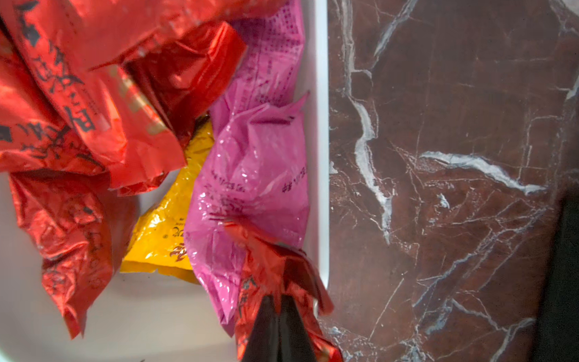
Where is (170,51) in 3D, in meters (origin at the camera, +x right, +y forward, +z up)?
(-0.050, 0.092, 0.051)

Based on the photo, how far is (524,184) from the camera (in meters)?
0.221

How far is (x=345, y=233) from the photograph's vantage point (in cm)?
19.4

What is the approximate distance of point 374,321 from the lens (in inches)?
8.33

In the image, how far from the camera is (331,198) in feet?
0.615

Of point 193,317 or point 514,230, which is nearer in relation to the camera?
point 193,317

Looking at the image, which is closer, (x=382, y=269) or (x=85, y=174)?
(x=85, y=174)

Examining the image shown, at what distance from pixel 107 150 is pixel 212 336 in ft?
0.364

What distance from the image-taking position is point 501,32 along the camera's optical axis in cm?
19.6

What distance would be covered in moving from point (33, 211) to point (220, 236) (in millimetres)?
88

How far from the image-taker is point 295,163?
0.103 m

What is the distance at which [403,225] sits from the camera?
20.4cm

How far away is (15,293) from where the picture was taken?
0.339ft

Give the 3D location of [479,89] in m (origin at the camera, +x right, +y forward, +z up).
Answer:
(0.157, 0.200, 0.071)

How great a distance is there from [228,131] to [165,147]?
31 mm

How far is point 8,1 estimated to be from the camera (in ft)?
0.267

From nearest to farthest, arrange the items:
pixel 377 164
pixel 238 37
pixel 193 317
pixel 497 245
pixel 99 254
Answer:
pixel 238 37 < pixel 99 254 < pixel 193 317 < pixel 377 164 < pixel 497 245

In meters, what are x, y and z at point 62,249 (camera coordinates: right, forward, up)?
(-0.112, 0.107, -0.031)

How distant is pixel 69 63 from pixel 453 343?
1.115ft

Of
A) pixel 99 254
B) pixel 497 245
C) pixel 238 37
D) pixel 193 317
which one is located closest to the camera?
pixel 238 37

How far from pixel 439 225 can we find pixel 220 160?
0.675 ft

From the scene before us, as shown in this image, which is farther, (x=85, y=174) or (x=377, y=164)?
(x=377, y=164)
